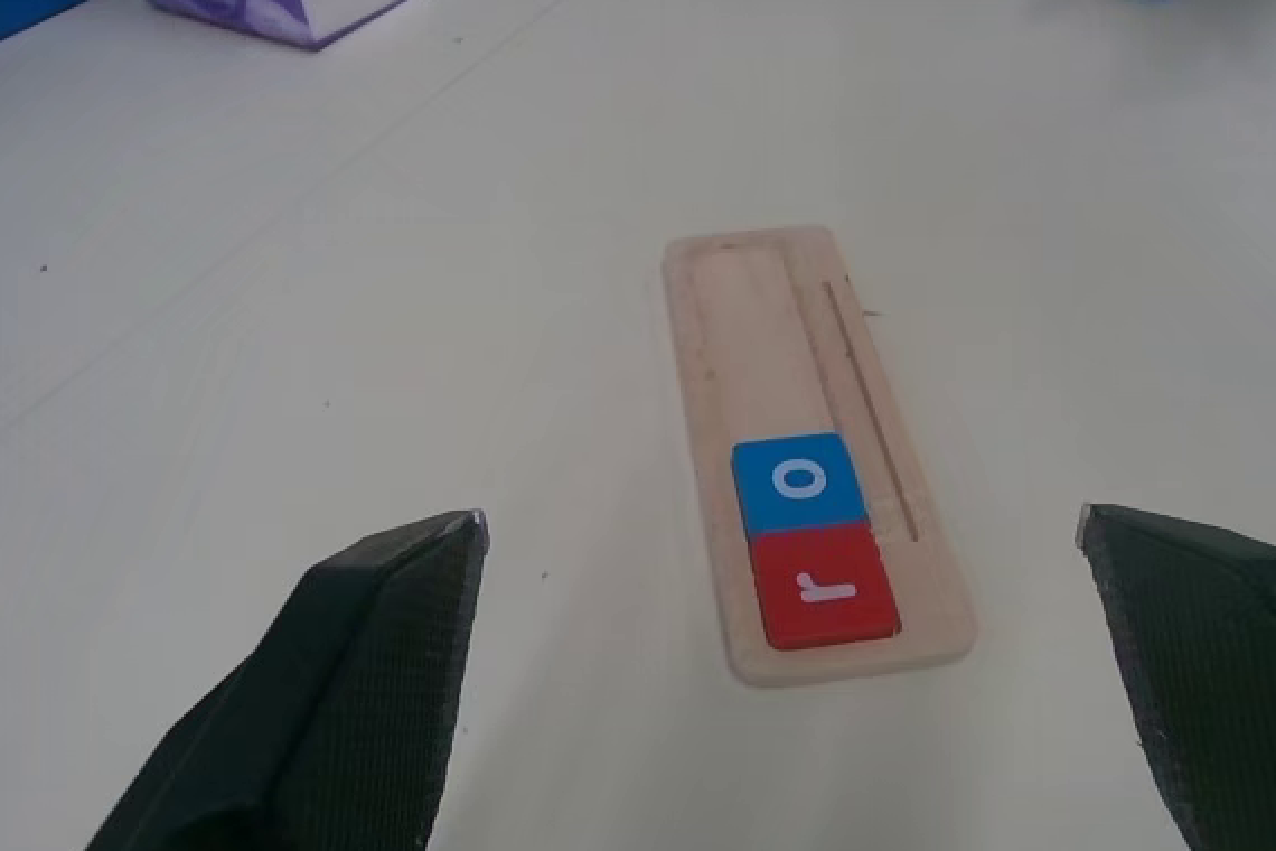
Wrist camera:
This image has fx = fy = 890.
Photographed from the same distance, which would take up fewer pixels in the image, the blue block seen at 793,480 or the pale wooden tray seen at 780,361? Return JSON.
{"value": "the blue block"}

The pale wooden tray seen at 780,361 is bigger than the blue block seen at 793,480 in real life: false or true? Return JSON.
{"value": "true"}

